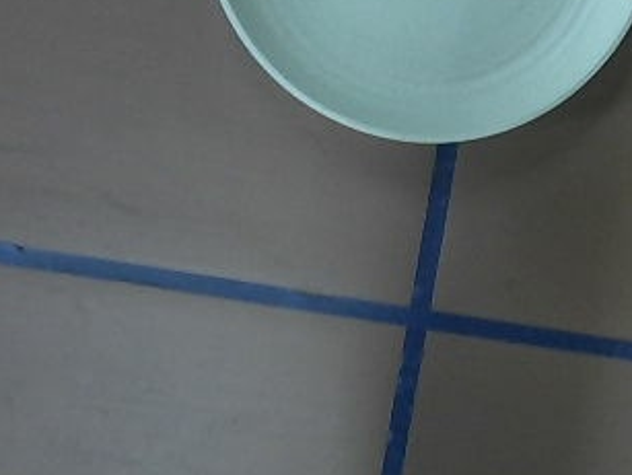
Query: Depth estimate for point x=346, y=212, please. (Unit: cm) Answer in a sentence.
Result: The scene depth at point x=346, y=212 is 45.3 cm.
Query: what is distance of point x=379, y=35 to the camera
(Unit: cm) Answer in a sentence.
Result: The depth of point x=379, y=35 is 44.0 cm.
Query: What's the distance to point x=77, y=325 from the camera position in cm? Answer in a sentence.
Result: Looking through the camera, point x=77, y=325 is about 46.7 cm away.
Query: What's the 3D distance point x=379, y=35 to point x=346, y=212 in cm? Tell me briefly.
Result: Straight-line distance, point x=379, y=35 to point x=346, y=212: 8.3 cm.
